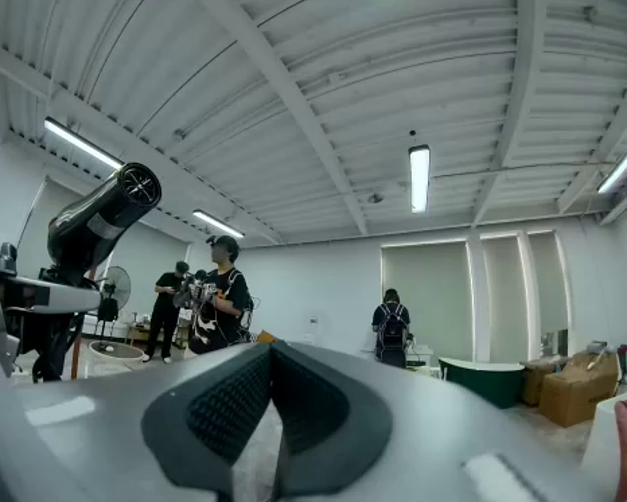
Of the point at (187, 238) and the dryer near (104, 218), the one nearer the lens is the dryer near (104, 218).
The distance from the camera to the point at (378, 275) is 3.79 metres.
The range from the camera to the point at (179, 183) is 2.56 metres.
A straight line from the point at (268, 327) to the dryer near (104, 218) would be 4.46 metres long.
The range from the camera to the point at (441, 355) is 3.07 metres.
